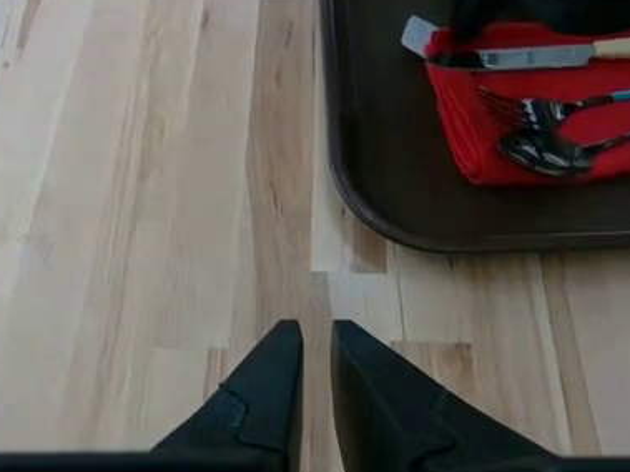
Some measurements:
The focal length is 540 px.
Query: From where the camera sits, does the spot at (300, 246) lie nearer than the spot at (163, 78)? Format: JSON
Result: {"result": true}
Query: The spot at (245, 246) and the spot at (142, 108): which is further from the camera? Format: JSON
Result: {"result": "spot at (142, 108)"}
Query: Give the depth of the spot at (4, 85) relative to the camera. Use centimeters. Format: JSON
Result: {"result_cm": 37.7}
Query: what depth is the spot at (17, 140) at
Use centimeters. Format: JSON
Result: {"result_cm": 35.4}
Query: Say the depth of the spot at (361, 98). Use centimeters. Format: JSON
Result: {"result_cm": 36.4}
